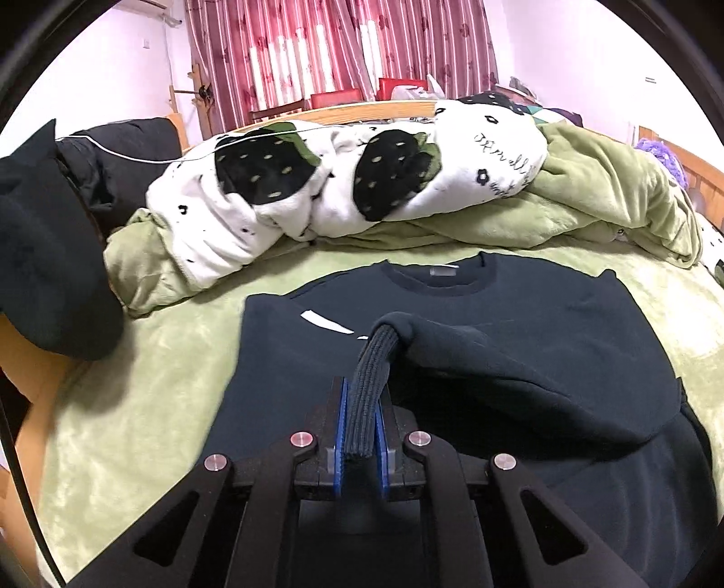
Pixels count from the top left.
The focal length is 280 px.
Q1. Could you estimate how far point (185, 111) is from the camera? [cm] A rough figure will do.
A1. The depth is 147 cm.

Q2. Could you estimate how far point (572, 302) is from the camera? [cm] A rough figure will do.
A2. The depth is 30 cm.

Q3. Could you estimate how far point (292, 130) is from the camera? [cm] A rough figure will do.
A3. The depth is 38 cm.

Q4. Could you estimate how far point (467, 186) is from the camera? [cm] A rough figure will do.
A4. The depth is 35 cm.

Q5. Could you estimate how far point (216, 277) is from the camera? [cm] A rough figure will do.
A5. The depth is 40 cm.

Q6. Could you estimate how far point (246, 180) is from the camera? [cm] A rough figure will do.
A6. The depth is 34 cm.

